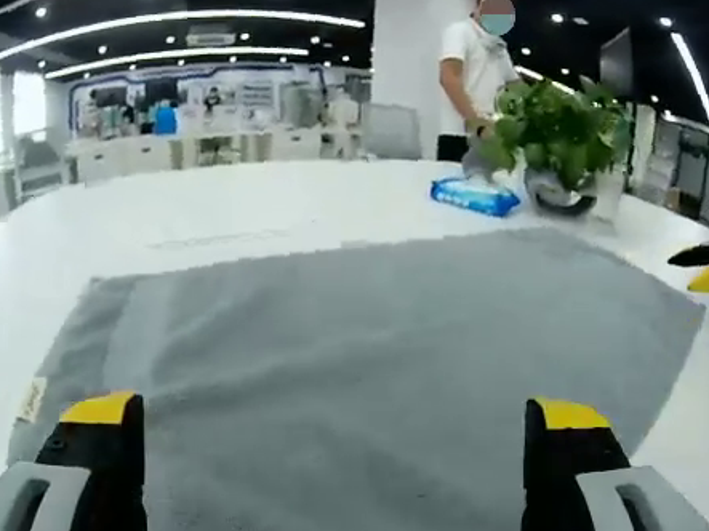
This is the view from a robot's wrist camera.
the spot at pixel (125, 171) range from camera	7 feet.
depth order the spot at pixel (234, 336) vs the grey terry towel located at (348, 418) - farther	The spot at pixel (234, 336).
how much farther the spot at pixel (199, 66) is than the spot at pixel (132, 93)	2 feet.
the spot at pixel (300, 168) or the spot at pixel (407, 114) farther away	The spot at pixel (407, 114).
the spot at pixel (47, 151) camera distance	5 feet.
